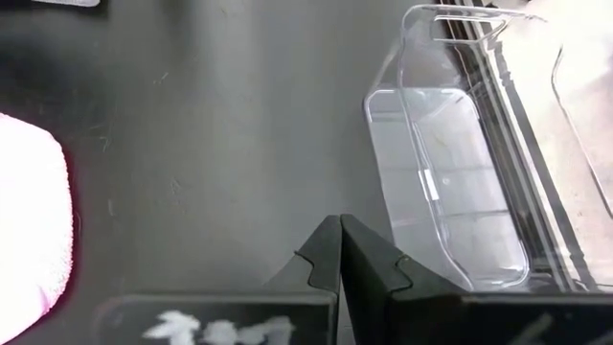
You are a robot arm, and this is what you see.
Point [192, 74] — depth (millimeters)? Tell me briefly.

The camera is 313mm from point [192, 74].

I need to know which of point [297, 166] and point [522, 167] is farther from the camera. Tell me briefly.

I'd go with point [522, 167].

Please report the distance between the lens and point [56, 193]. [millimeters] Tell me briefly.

Its depth is about 247mm.

